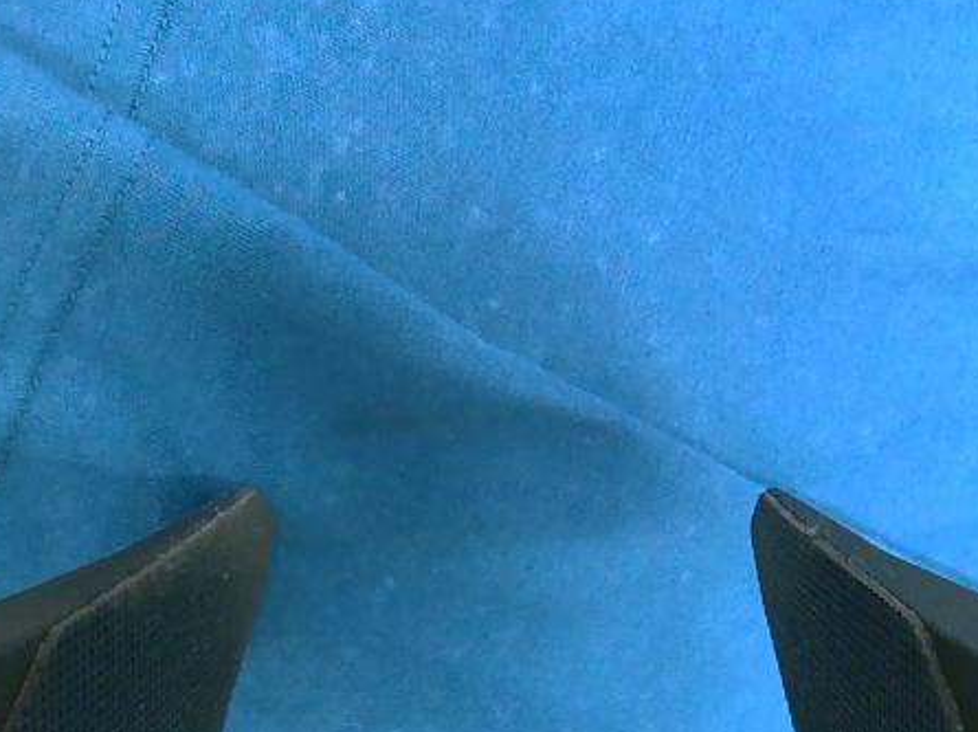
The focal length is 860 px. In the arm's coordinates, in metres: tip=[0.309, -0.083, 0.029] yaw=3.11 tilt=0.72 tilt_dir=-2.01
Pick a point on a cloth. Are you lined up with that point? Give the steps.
Cloth: pixel (506, 216)
Spot straight below the gripper: (484, 492)
Error right in the picture ≈ 0.003 m
Error up in the picture ≈ 0.050 m
Picture right, in the arm's axes = (cos(yaw), sin(yaw)) = (cos(3.11), sin(3.11)) = (-1.000, 0.032)
Picture up, in the arm's axes = (-sin(yaw), cos(yaw)) = (-0.032, -1.000)
Move = error right × picture right + error up × picture up = 0.003 × (-1.000, 0.032) + 0.050 × (-0.032, -1.000) = (-0.005, -0.050) m
Goal = tip + move = (0.309, -0.083) + (-0.005, -0.050) = (0.304, -0.133) m
Length of the move = √((-0.005)² + (-0.050)²) = 0.050 m
Lined up (within 0.02 m)? 0.050 ≥ 0.02, so no
